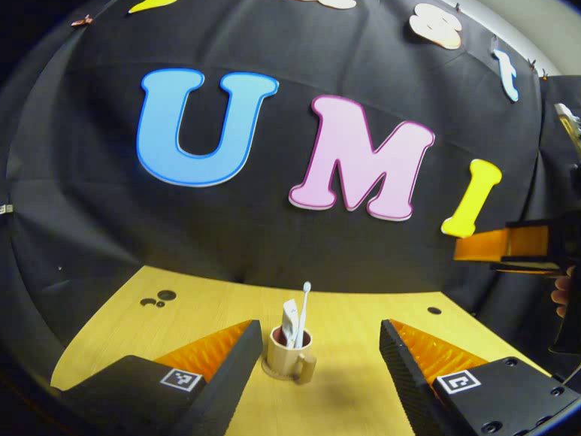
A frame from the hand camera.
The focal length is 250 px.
Prompt: The booth wall at (x=264, y=243) and the cup at (x=288, y=360): which is further from the camera?
Response: The booth wall is further.

Prompt: What's the camera's distance to the spot at (x=343, y=95) in centimetres?
Response: I'd estimate 48.9 centimetres.

Prompt: Between the spot at (x=149, y=74) and the spot at (x=390, y=304), which is at greater depth?
Response: The spot at (x=390, y=304) is more distant.

Prompt: How far back is the spot at (x=282, y=229) relative to the spot at (x=197, y=145), as seen by the camera in centimetres?
Response: 12.1 centimetres farther.

Prompt: Compute the depth of the spot at (x=230, y=54) in camera coordinates. In centimetres, please.
Response: Estimated at 41.7 centimetres.

Prompt: What is the true 3D distance from the cup at (x=288, y=360) to the booth wall at (x=264, y=243) in centimetres?
Response: It's about 34.5 centimetres.

